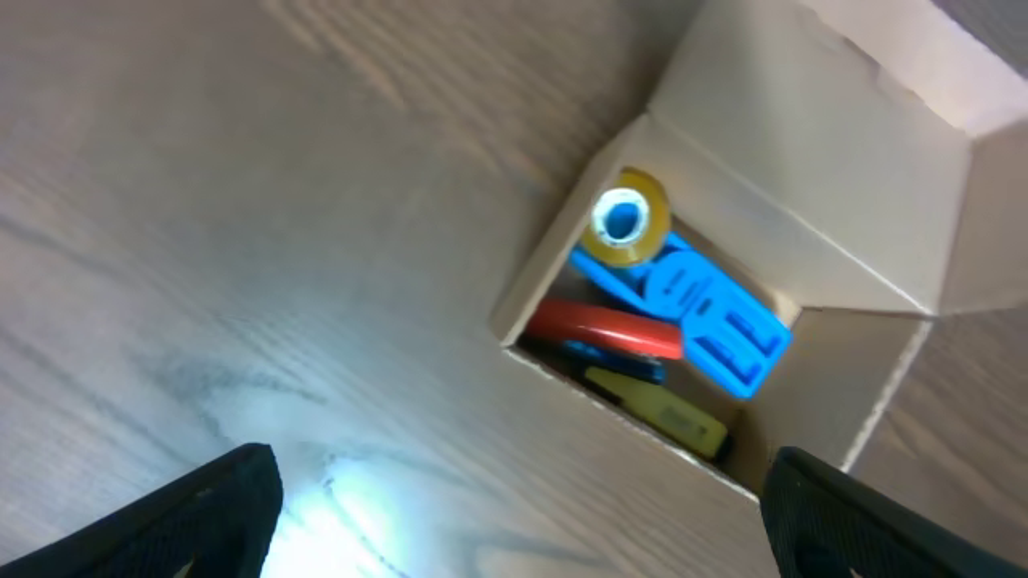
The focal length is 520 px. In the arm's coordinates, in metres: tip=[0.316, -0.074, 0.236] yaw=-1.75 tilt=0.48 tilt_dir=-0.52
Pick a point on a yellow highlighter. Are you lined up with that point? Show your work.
Yellow highlighter: at (651, 402)
Going straight down, the gripper lands at: (452, 339)
Error right in the image ≈ 0.128 m
Error up in the image ≈ -0.040 m
Image right, in the arm's axes = (cos(yaw), sin(yaw)) = (cos(-1.75), sin(-1.75)) = (-0.178, -0.984)
Image up, in the arm's axes = (-sin(yaw), cos(yaw)) = (0.984, -0.178)
Move = error right × image right + error up × image up = 0.128 × (-0.178, -0.984) + (-0.040) × (0.984, -0.178) = (-0.062, -0.119) m
Goal = tip + move = (0.316, -0.074) + (-0.062, -0.119) = (0.254, -0.193) m
Length of the move = √((-0.062)² + (-0.119)²) = 0.134 m
Lined up (within 0.02 m)? 0.134 ≥ 0.02, so no
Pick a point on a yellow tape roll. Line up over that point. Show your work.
Yellow tape roll: at (630, 217)
Going straight down, the gripper lands at: (452, 339)
Error right in the image ≈ 0.103 m
Error up in the image ≈ 0.077 m
Image right, in the arm's axes = (cos(yaw), sin(yaw)) = (cos(-1.75), sin(-1.75)) = (-0.178, -0.984)
Image up, in the arm's axes = (-sin(yaw), cos(yaw)) = (0.984, -0.178)
Move = error right × image right + error up × image up = 0.103 × (-0.178, -0.984) + 0.077 × (0.984, -0.178) = (0.057, -0.115) m
Goal = tip + move = (0.316, -0.074) + (0.057, -0.115) = (0.373, -0.189) m
Length of the move = √(0.057² + (-0.115)²) = 0.128 m
Lined up before moving (within 0.02 m)? 0.128 ≥ 0.02, so no
